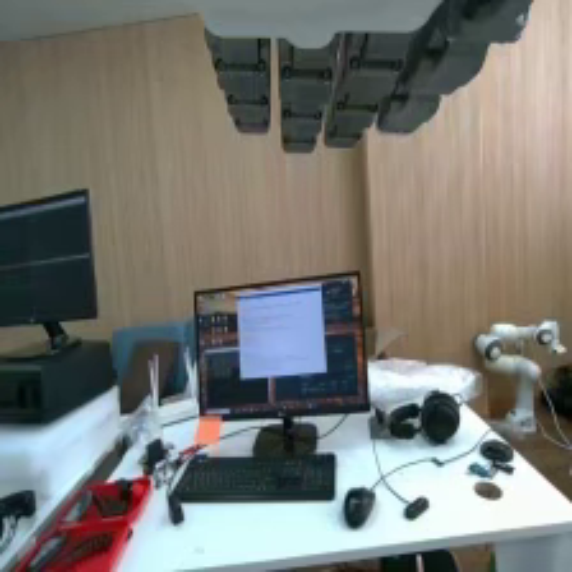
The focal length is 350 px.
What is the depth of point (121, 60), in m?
2.66
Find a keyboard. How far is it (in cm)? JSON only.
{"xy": [256, 478], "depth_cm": 94.8}
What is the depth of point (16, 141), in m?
2.68
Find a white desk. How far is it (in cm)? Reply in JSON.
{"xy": [261, 522], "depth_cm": 82.3}
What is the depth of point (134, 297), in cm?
273.4
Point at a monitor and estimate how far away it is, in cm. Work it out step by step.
Pixel: (282, 346)
Opposite edges: (199, 367), (364, 354)
Apparent size = √((364 - 199)² + (367 - 354)²) = 166 px
Physical size ≈ 52.8 cm
Distance from the camera = focal length · physical size / apparent size = 350 · 52.8 / 166 = 111.3 cm
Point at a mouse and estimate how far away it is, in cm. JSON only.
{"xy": [358, 506], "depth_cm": 78.7}
